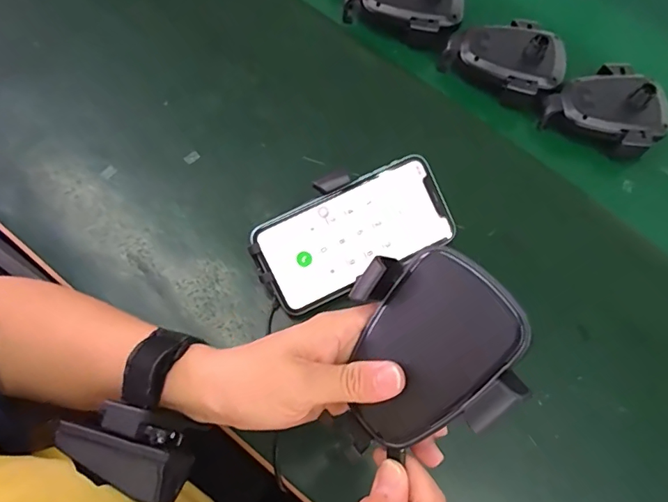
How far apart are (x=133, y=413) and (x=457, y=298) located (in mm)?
181

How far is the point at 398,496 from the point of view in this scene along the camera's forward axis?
231mm

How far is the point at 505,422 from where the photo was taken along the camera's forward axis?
0.353 m

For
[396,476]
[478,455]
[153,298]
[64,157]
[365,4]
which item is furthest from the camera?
[365,4]

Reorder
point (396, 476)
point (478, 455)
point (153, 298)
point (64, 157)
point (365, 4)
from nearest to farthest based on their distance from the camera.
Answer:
1. point (396, 476)
2. point (478, 455)
3. point (153, 298)
4. point (64, 157)
5. point (365, 4)

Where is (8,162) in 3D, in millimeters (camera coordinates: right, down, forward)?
(-280, -76, 428)

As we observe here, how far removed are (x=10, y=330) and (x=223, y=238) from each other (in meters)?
0.162

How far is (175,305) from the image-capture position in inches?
14.99

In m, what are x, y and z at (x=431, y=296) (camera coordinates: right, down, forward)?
(0.052, 0.024, 0.249)

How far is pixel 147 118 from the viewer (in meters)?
0.447

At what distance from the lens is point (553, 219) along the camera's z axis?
16.75 inches

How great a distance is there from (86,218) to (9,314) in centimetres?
12.2

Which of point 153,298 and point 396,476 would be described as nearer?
point 396,476

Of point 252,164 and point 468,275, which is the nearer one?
point 468,275

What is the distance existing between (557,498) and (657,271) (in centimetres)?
21.0

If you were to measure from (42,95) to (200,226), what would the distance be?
20.3cm

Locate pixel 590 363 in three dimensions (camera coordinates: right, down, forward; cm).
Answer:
(20.5, 9.0, 37.1)

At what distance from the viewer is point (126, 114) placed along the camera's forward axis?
17.63 inches

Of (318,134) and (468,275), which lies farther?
(318,134)

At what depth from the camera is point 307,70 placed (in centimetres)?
46.2

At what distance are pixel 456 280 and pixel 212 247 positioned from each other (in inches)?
9.04

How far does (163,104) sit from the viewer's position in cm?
45.4

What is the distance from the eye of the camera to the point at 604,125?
0.431 metres
